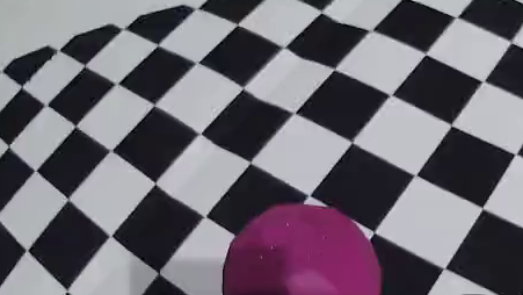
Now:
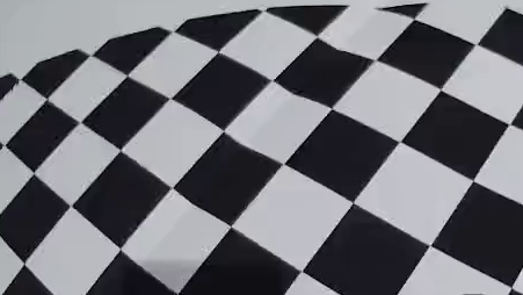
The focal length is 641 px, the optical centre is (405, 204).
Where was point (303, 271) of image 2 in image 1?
[312, 194]
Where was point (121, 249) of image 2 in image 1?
[155, 183]
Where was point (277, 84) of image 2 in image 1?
[288, 50]
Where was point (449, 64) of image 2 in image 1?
[433, 33]
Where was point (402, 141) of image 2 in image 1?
[393, 94]
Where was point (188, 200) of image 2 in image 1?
[213, 143]
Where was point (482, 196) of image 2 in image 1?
[459, 138]
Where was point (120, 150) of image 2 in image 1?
[154, 105]
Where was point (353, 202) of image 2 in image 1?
[352, 142]
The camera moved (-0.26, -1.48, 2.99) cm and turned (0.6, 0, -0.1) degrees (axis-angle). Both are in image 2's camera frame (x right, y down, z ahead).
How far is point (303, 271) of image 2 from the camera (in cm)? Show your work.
Match in image 1: (312, 194)
Lens distortion: small
Without the rotation = (312, 194) rotated by (-0.6, 0, 0.1) degrees = (312, 201)
Parallax in y = 201 - 271 = -70 px
Pixels from centre = 201 - 204 = -3 px
Depth = (focal length * move down - pixels from centre * move ahead) / parallax = (641 * (-1.48) - (-3) * 2.99) / (-70) = (-948.68 - (-8.97)) / (-70) = -939.71 / (-70) = 13.4 cm
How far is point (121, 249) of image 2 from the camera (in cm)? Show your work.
Match in image 1: (155, 183)
Lens distortion: too large to triangulate
Depth by eye: about 13.7 cm
